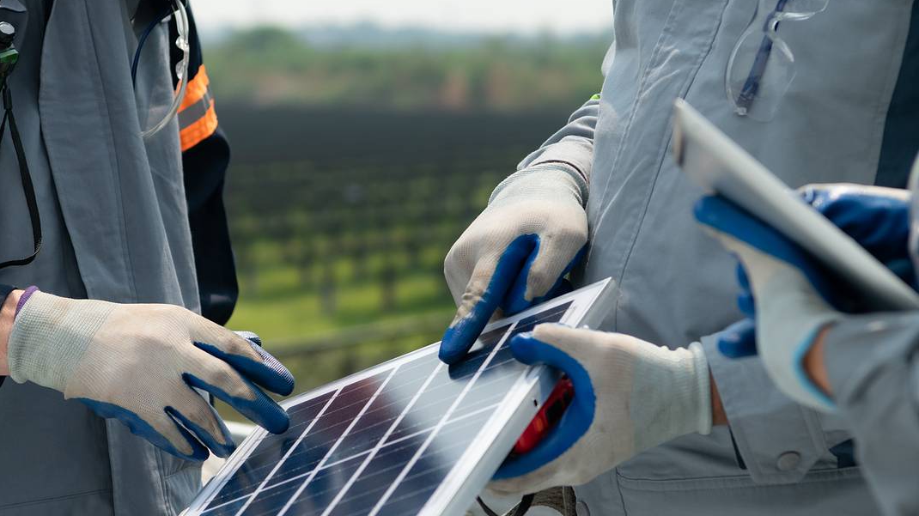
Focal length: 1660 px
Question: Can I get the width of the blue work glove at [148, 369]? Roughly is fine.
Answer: Around 4 inches.

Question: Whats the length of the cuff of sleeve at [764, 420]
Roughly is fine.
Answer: Around 4 inches.

